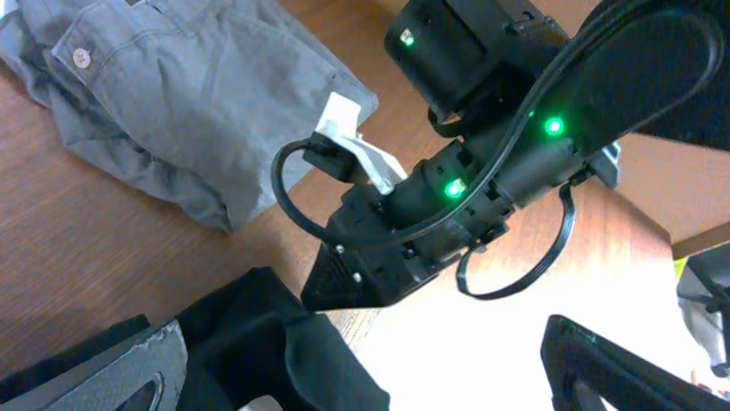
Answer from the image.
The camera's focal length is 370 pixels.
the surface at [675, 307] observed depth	0.545 metres.
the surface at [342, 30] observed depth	0.564 metres.
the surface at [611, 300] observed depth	0.492 metres.
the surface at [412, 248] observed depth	0.213 metres.
